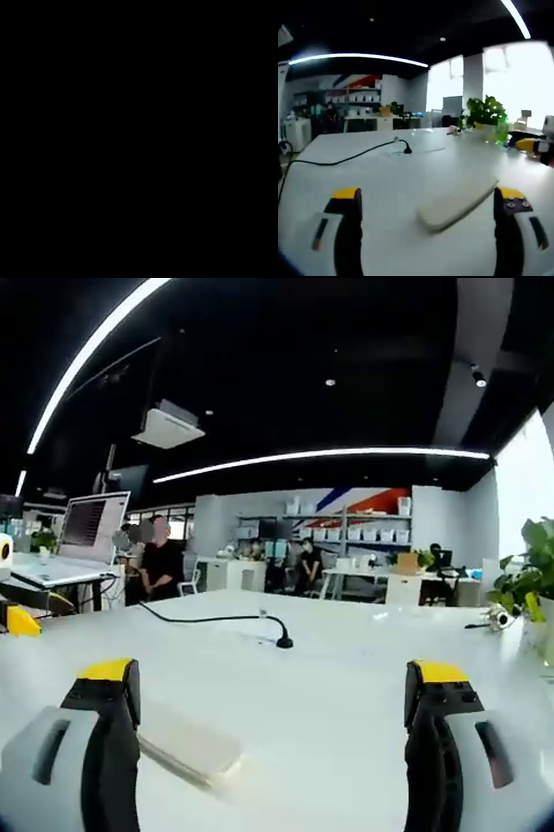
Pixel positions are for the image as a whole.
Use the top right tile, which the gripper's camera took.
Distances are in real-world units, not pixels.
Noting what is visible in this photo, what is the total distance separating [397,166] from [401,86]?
17.195 feet

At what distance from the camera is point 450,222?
16.0cm

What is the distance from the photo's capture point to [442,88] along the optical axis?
137.62 inches

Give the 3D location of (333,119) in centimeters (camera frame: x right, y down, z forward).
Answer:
(-295.8, -63.3, 356.2)

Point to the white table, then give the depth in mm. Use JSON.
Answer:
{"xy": [384, 173], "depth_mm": 348}

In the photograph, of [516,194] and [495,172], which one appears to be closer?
[516,194]

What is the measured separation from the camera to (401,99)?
5.159 m

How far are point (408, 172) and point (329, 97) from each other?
5.097 metres

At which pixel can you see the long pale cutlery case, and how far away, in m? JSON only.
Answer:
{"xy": [456, 203], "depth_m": 0.192}

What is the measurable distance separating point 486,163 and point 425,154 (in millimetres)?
266

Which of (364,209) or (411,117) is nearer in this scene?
(364,209)

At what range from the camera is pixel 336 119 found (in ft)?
11.937

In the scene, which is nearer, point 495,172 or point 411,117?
point 495,172

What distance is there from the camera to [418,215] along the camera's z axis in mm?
194

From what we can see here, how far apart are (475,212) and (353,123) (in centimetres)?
475.4

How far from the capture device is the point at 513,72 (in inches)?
61.44

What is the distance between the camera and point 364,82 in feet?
14.097

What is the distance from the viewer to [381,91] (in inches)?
183.57

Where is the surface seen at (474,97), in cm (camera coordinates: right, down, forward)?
(135.8, -97.4, 249.4)
